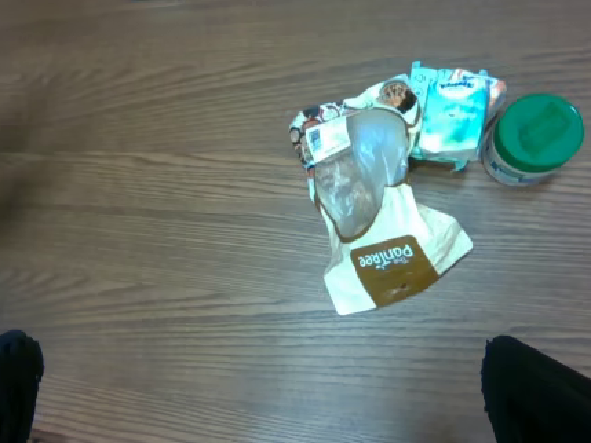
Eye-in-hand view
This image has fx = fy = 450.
To push the green-lidded jar at (536, 139) toward the packet at (398, 242), which side of the green-lidded jar at (536, 139) does my hand go on, right or left, from the camera's view?
a: left
b: right
b
To move the green-lidded jar at (536, 139) farther from the middle of the picture, which way would it have to go, right or left?
a: right
b: left
a
